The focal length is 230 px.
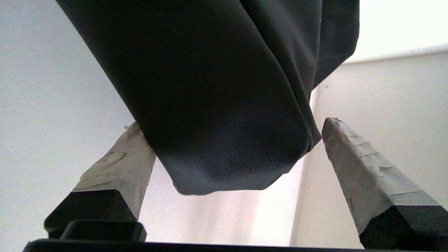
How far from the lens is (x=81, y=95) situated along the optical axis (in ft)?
0.48

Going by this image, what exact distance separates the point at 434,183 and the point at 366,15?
331 millimetres

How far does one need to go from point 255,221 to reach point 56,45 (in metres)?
0.32

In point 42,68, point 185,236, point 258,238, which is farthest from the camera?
point 258,238

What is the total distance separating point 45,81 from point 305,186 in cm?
52.5

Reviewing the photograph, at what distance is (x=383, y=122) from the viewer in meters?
0.49

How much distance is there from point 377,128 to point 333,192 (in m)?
0.17

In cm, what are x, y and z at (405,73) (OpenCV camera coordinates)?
(40.2, -12.4, 50.9)

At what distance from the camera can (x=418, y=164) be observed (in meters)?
0.43

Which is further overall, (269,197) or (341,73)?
(341,73)

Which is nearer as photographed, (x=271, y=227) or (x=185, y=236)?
(x=185, y=236)

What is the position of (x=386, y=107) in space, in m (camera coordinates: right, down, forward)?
(0.357, -0.048, 0.503)

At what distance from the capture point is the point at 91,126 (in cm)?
15.5

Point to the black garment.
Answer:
(217, 87)

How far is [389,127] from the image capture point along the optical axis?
482mm

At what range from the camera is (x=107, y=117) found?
16.3 centimetres

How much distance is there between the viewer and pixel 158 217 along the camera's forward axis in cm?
19.8

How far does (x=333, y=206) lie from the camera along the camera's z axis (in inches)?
19.05
